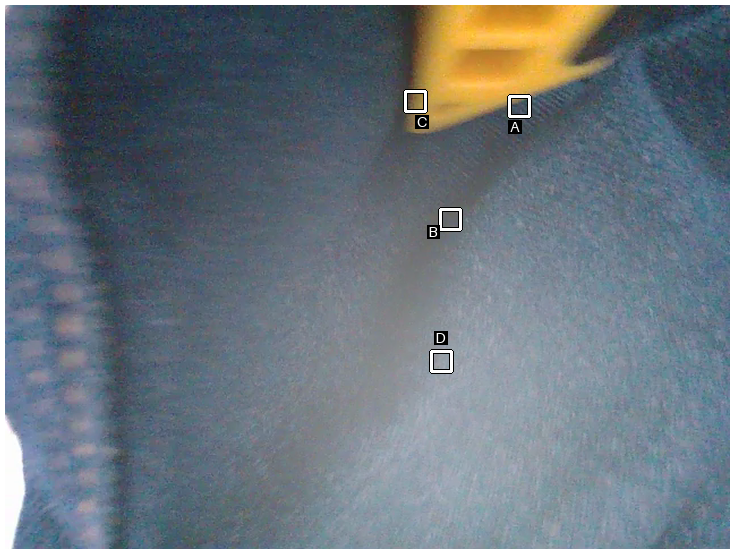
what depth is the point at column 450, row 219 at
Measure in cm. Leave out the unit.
10.8

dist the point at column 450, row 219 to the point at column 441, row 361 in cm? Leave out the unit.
3.4

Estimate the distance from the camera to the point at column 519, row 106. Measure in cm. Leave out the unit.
10.9

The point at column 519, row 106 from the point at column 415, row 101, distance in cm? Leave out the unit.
4.3

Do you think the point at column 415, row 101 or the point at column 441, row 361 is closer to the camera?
point at column 415, row 101

